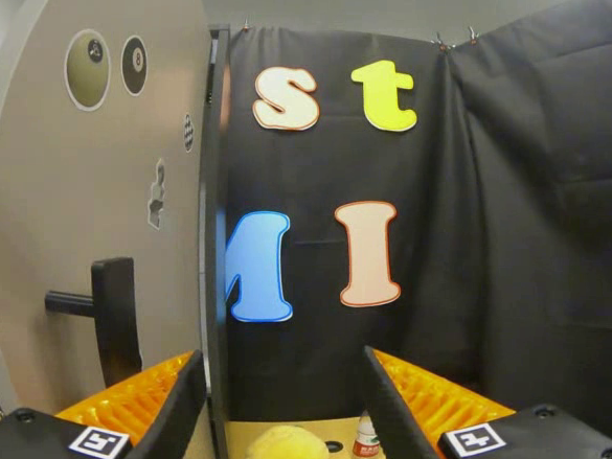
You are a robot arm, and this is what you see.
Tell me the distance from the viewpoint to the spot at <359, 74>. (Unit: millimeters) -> 884 millimeters.
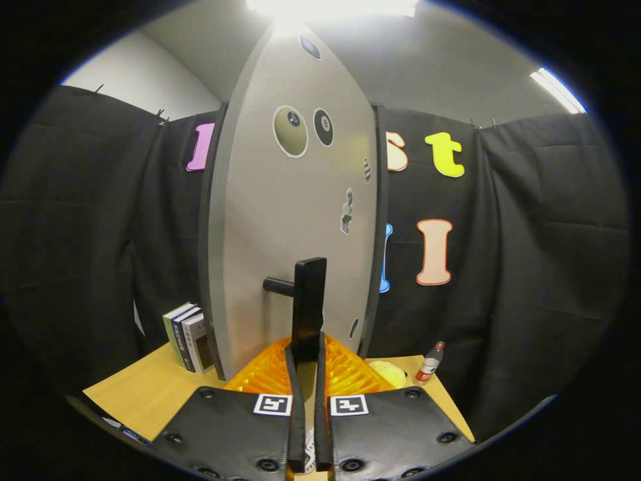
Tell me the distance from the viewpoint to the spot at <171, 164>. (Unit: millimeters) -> 786 millimeters.
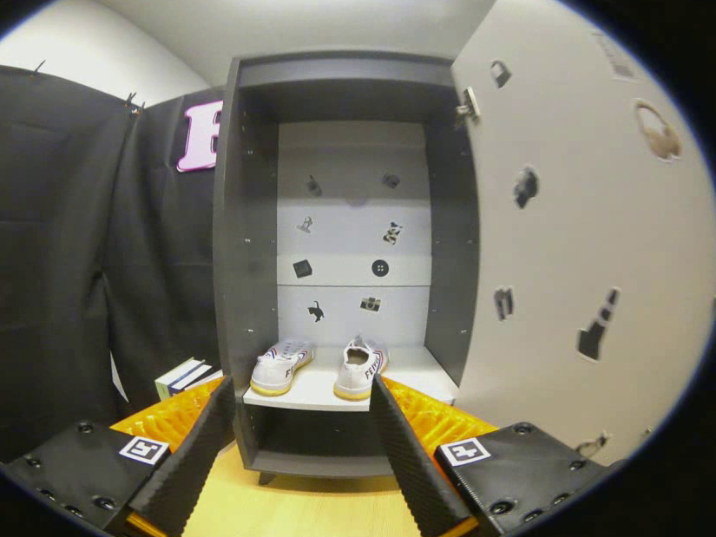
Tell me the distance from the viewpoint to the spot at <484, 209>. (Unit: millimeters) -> 348 millimeters.
